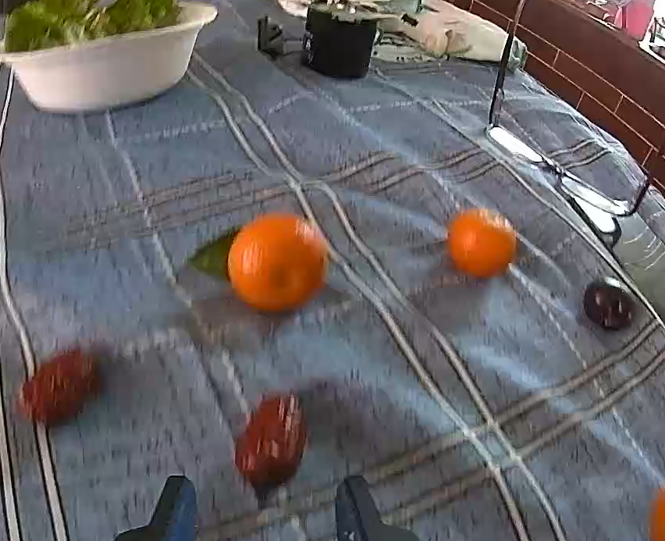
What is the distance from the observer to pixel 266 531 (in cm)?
12.5

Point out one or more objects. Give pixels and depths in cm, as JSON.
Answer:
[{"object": "red date", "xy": [270, 438], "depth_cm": 13.4}]

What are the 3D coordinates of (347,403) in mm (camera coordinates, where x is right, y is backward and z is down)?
(6, -161, 46)

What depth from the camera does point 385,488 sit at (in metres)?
0.142

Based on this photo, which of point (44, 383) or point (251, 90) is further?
point (251, 90)

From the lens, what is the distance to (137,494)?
0.406ft

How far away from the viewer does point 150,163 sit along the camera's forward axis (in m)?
0.238

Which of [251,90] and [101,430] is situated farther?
[251,90]

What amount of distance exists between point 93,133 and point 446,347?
227 millimetres

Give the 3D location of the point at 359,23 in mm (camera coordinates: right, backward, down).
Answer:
(27, -349, -199)

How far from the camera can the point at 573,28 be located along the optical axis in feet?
2.922

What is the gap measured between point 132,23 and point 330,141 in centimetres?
16.1

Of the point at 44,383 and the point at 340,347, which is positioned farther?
the point at 340,347

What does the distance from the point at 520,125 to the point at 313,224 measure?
24.9cm

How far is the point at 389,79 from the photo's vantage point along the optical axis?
0.388m

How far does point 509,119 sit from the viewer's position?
37.6cm

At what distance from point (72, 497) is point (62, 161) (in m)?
0.186

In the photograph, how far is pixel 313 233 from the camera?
7.20 inches
